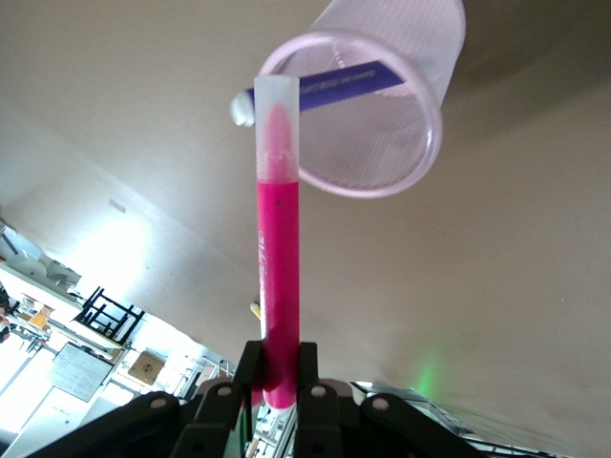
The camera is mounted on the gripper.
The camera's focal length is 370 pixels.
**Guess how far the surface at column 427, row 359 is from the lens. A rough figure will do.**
59 cm

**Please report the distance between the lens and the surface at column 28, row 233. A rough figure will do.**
96 cm

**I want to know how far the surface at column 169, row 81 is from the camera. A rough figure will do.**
32 cm

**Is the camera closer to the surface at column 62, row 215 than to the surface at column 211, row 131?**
no

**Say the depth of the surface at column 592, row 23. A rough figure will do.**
18 cm

